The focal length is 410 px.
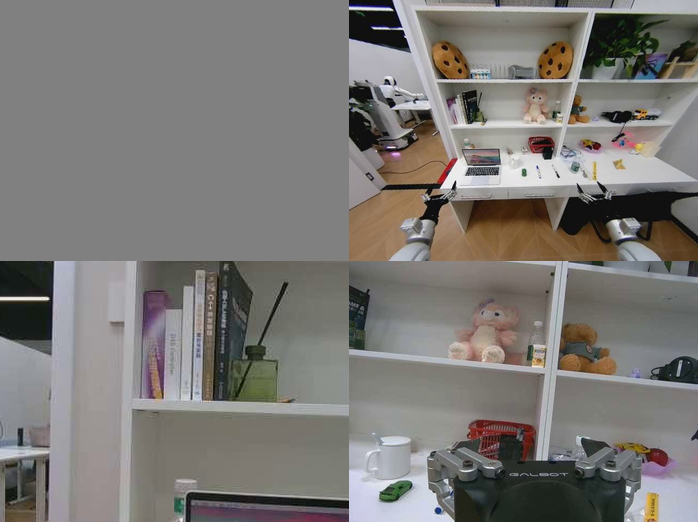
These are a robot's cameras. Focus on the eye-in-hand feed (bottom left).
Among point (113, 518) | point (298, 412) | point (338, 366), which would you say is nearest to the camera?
point (298, 412)

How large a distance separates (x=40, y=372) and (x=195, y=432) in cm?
572.4

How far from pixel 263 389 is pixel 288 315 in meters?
0.224

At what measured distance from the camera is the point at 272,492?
880mm

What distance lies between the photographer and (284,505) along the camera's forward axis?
0.518 meters

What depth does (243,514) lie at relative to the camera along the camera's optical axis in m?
0.525

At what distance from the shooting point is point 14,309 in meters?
6.521

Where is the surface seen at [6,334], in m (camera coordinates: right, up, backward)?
(-2.579, 0.861, -6.479)

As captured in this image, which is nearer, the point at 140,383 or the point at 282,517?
the point at 282,517

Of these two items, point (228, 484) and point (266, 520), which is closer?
point (266, 520)

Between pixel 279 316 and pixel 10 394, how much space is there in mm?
5149

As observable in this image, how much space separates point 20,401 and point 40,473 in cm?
215.2

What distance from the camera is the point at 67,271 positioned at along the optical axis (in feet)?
3.247

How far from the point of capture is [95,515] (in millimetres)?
947

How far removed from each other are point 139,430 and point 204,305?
255 millimetres

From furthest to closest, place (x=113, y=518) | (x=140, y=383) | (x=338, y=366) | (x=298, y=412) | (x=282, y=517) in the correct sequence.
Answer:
(x=113, y=518) → (x=338, y=366) → (x=140, y=383) → (x=298, y=412) → (x=282, y=517)

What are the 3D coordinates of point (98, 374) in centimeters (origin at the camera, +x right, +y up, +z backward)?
(-17.8, 3.7, -97.0)

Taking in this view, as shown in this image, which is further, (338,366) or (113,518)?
(113,518)

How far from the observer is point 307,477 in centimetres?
87.2

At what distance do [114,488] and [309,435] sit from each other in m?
0.463

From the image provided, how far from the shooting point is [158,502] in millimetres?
913

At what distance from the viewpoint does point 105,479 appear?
37.38 inches

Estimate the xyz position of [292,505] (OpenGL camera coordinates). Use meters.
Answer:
(0.156, -0.150, -0.516)
